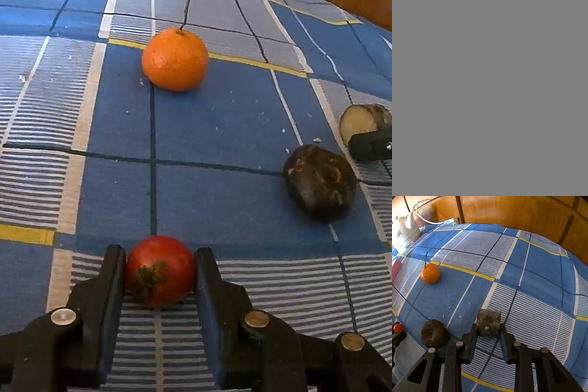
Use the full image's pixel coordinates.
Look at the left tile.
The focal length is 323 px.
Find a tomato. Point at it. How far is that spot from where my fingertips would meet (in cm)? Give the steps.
Where the fingertips would meet: pixel (155, 256), depth ~ 13.1 cm
Tomato: pixel (161, 269), depth ~ 10.7 cm
Ahead = object depth - fingertip depth = 10.7 - 13.1 = -2.4 cm
Right of the fingertips ~ 0.2 cm
Down from the fingertips ~ -0.2 cm
Distance = sqrt(ahead**2 + right**2 + down**2) = sqrt((-2.4)**2 + 0.2**2 + (-0.2)**2) = 2.4 cm
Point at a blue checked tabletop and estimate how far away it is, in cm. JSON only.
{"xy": [33, 101], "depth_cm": 17.2}
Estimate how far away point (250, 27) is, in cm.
27.9
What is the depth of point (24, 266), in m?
0.12
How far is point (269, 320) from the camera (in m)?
0.07
